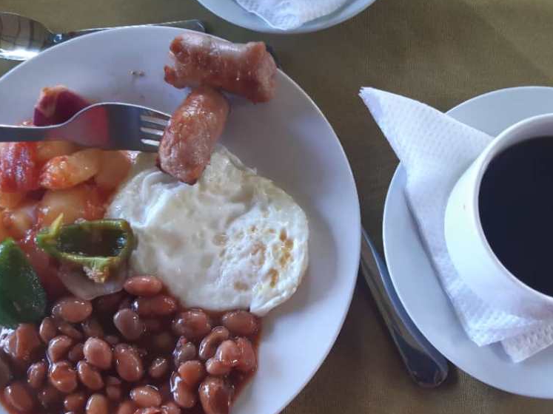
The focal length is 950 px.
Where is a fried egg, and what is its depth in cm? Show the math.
Position in the image: (215, 234)
Endpoints: (116, 194), (304, 271)
Apparent span = sqrt((304 - 116)**2 + (271 - 194)**2) = 203 px
Actual span ~ 11.1 cm
Distance from the camera = focal length * actual span / apparent span = 950 * 11.1 / 203 = 51.9 cm
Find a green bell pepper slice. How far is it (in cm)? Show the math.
Position in the image: (89, 245)
Endpoints: (36, 239), (133, 249)
Apparent span = sqrt((133 - 36)**2 + (249 - 239)**2) = 98 px
Actual span ~ 5.2 cm
Distance from the camera = focal length * actual span / apparent span = 950 * 5.2 / 98 = 50.4 cm
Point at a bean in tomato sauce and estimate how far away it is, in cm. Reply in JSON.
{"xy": [123, 370], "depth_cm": 49.8}
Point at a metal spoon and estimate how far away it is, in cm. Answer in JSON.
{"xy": [26, 35], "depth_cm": 55.2}
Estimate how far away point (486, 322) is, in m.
0.467
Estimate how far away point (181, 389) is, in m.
0.493
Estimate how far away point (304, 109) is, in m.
0.519
